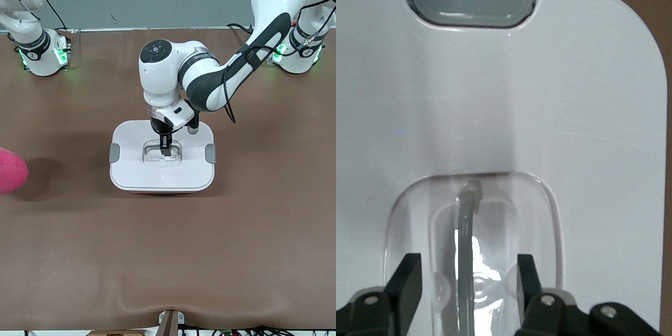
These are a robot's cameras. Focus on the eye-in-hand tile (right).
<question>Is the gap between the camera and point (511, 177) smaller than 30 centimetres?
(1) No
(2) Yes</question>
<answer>2</answer>
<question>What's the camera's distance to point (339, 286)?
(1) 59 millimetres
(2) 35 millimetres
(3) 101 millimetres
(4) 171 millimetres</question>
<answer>4</answer>
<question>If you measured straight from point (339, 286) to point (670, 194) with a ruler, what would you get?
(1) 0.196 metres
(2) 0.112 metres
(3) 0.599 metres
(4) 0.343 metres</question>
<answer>4</answer>
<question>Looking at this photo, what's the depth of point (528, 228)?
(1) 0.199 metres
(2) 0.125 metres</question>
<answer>1</answer>
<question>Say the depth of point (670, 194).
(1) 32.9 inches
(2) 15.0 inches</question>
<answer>2</answer>
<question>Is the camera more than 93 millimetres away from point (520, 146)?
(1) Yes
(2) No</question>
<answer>1</answer>
